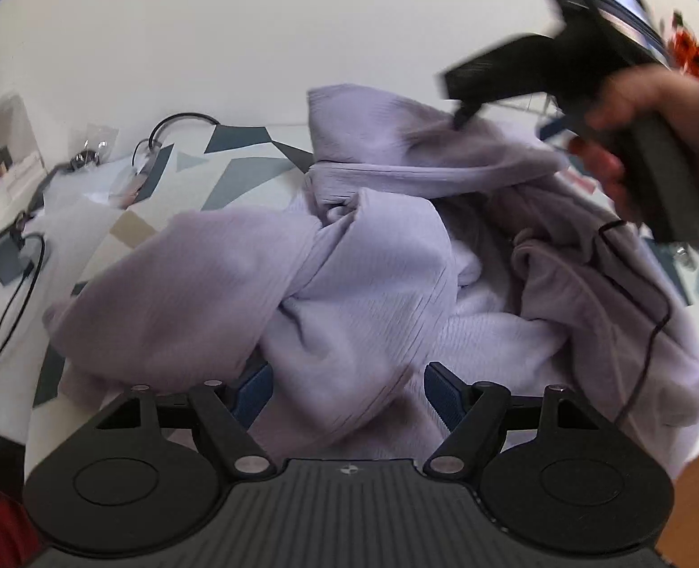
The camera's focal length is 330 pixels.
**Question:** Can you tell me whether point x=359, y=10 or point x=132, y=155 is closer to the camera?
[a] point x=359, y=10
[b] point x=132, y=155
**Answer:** [a]

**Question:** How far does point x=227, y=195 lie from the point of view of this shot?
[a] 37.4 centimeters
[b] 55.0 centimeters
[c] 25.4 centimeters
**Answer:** [a]

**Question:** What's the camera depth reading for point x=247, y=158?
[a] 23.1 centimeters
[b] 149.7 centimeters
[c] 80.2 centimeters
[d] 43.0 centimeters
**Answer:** [d]

